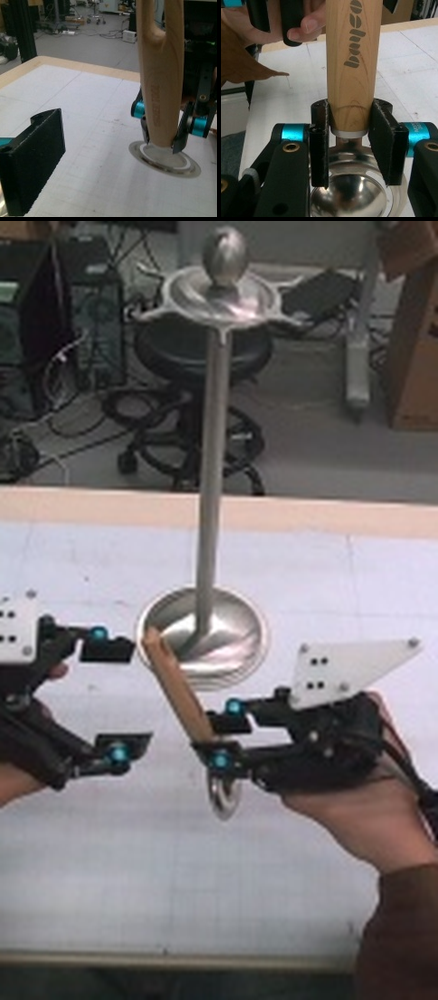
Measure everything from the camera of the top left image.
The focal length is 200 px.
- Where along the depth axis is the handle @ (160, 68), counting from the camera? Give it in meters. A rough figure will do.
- It's about 0.10 m away.
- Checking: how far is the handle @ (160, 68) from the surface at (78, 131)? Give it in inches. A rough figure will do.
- It comes to 11 in.
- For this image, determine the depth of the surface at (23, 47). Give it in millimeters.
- I'd estimate 1323 mm.
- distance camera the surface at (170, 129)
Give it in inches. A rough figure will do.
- Approximately 5 in.
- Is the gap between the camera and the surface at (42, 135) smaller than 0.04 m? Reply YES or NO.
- NO
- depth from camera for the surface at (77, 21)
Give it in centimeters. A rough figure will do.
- I'd say 360 cm.
